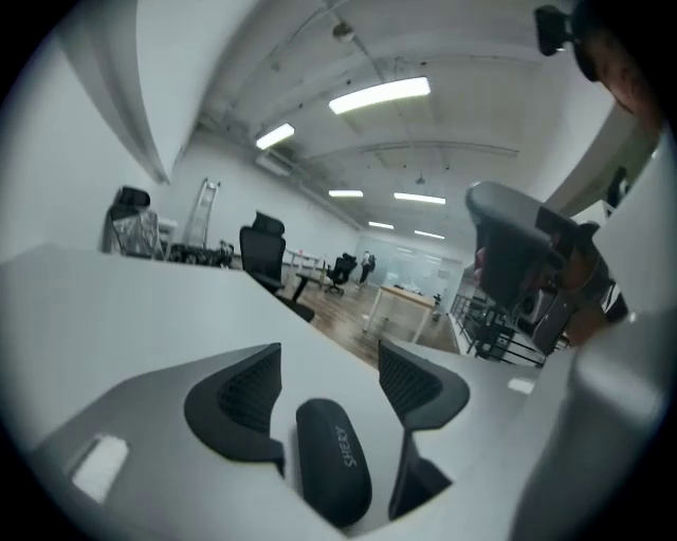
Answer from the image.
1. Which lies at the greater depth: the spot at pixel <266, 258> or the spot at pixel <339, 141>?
the spot at pixel <339, 141>
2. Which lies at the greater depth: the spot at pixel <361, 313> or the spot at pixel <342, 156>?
the spot at pixel <342, 156>
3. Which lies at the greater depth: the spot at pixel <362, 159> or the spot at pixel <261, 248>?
the spot at pixel <362, 159>
